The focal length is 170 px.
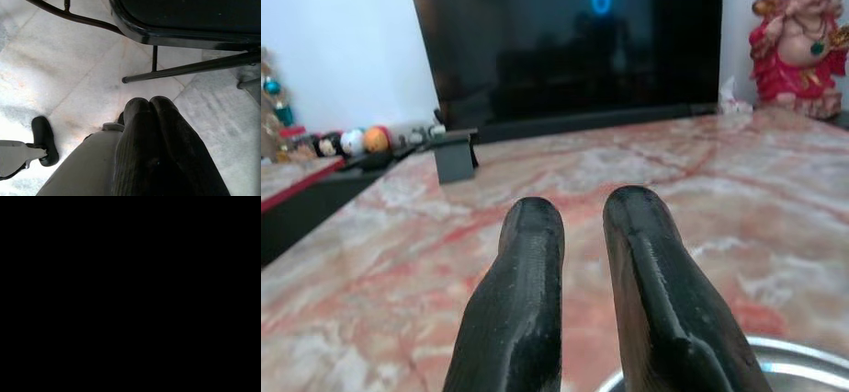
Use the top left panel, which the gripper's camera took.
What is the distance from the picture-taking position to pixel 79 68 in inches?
24.43

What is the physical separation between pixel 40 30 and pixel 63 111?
0.309 metres

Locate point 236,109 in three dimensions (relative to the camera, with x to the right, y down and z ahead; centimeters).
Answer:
(39.6, 4.4, 62.8)

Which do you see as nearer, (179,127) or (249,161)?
(179,127)

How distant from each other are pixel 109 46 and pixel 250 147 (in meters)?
0.651

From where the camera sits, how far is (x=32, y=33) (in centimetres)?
60.8

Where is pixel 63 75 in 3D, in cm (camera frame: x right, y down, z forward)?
(-24.8, -8.5, 62.3)

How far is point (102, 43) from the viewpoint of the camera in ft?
2.021

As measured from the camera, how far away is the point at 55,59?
0.618 meters

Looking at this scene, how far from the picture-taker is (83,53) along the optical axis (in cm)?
61.8

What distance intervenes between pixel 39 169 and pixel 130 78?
0.477m

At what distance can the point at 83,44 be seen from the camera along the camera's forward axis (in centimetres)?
61.6

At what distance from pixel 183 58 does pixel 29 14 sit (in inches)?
22.81

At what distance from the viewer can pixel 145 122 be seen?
6.8 cm

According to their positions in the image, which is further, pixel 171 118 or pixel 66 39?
pixel 66 39

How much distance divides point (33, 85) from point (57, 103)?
0.112m

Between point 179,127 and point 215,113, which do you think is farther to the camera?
point 215,113

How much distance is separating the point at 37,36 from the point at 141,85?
0.424 meters

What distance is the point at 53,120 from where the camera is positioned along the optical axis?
0.629 meters

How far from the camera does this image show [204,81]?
0.627 m

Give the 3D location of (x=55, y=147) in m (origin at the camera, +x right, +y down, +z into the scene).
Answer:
(-0.281, 0.183, 0.627)
